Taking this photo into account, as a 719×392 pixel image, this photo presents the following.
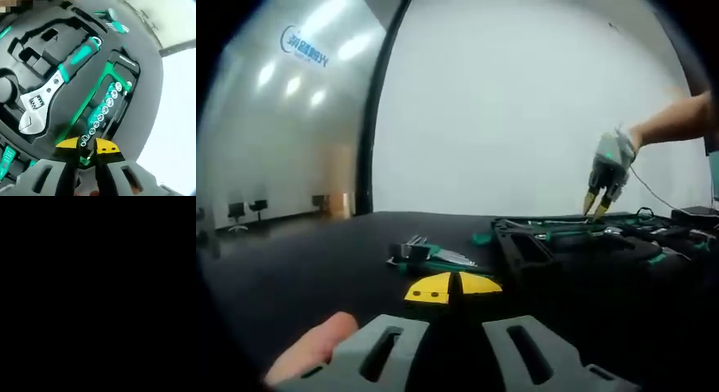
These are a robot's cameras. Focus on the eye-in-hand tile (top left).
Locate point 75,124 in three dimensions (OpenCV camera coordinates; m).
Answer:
(-0.030, 0.037, 0.122)

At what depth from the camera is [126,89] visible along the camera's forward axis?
185 mm

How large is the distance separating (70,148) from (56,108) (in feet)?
0.185

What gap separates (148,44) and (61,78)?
1.661 feet

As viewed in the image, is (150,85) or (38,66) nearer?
(38,66)

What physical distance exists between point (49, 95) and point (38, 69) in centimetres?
4.4

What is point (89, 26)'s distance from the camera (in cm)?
14.1

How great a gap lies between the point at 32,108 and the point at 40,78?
0.132 ft

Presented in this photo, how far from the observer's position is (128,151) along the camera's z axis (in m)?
0.229

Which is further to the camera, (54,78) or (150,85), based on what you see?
(150,85)

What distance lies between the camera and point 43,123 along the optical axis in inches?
3.83

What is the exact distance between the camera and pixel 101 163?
0.195ft

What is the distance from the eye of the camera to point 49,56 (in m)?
0.105

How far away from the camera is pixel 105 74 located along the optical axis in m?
0.160

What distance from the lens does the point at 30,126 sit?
3.45 inches

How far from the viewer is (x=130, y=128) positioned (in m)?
0.230

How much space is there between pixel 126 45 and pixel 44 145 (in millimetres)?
331

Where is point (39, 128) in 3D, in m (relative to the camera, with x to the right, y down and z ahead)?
(-0.073, 0.040, 0.094)

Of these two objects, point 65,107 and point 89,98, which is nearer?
point 65,107

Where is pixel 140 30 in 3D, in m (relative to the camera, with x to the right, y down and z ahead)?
(0.250, -0.366, 0.362)

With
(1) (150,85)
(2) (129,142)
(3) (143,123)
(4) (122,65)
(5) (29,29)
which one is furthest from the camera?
(1) (150,85)

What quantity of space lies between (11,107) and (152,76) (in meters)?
0.445

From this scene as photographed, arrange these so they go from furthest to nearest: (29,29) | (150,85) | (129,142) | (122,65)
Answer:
(150,85)
(129,142)
(122,65)
(29,29)
